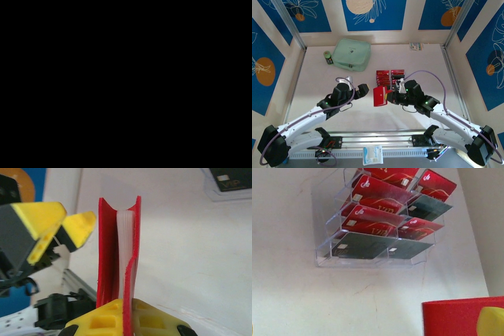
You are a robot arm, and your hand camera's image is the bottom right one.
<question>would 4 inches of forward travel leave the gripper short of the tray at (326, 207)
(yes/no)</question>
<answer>Yes.</answer>
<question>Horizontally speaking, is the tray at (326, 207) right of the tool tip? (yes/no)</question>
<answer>No.</answer>
